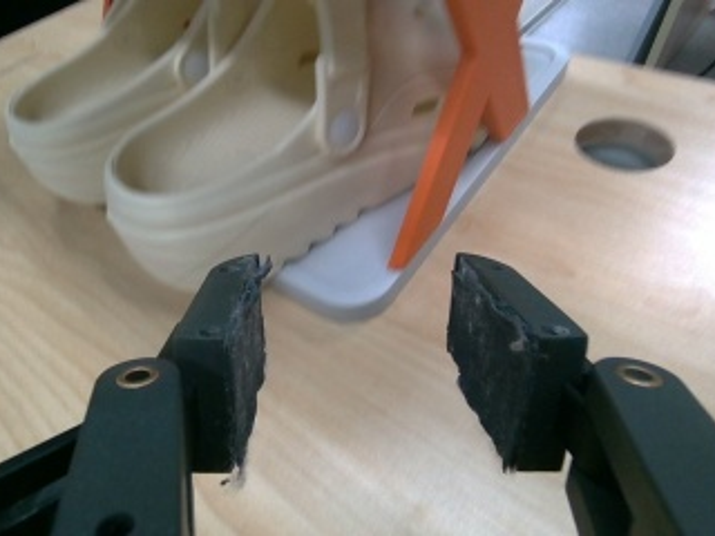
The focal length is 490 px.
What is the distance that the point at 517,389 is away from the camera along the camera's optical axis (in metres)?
0.08

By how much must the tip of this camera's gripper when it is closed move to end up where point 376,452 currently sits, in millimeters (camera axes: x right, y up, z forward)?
(7, -62, 68)

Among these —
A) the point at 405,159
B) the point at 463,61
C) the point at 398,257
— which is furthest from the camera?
the point at 405,159

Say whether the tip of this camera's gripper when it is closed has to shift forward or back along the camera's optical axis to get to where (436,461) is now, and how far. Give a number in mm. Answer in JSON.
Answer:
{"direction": "forward", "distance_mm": 65}

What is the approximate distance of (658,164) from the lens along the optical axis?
0.28 metres

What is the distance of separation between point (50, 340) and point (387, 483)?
171mm

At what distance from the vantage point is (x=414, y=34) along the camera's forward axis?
0.683 feet

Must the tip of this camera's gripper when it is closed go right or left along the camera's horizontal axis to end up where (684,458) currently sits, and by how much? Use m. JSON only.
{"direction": "right", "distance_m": 0.036}

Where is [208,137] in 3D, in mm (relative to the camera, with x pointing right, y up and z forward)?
(-74, 65, 236)

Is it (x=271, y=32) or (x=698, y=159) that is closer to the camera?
(x=271, y=32)

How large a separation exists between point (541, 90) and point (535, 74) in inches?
0.80

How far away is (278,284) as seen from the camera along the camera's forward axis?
0.743ft

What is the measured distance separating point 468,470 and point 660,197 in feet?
0.57

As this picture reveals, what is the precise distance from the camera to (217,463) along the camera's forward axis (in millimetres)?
74

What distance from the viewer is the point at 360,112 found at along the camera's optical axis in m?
0.20

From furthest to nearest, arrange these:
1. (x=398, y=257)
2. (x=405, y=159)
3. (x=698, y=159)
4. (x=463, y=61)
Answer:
(x=698, y=159), (x=405, y=159), (x=398, y=257), (x=463, y=61)

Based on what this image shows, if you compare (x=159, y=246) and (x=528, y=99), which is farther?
(x=528, y=99)

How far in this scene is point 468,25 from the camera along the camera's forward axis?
17.1 centimetres

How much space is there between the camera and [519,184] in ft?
0.88

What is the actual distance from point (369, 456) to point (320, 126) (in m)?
0.13

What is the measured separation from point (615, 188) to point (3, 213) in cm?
35.7

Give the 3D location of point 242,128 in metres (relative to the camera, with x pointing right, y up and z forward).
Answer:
(-0.059, 0.071, 0.243)

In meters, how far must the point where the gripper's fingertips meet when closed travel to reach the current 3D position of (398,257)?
0.11

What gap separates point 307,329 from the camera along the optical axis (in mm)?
217

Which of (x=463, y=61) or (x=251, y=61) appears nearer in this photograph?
(x=463, y=61)

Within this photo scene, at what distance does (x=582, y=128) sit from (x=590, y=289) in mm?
122

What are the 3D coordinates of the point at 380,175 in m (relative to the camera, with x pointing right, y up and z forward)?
(0.011, 0.044, 0.231)
